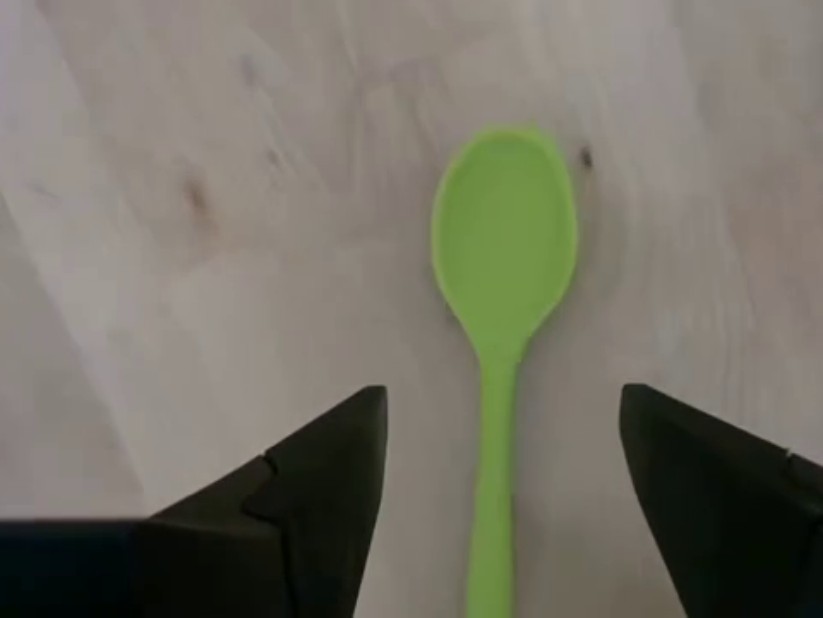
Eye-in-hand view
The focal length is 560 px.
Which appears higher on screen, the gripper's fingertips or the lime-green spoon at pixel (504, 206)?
The lime-green spoon at pixel (504, 206).
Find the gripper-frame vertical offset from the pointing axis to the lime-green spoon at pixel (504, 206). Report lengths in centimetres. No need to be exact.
3 cm up.
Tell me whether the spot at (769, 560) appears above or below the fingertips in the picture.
Below.
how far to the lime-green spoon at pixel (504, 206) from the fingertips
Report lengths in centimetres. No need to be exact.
8 cm.
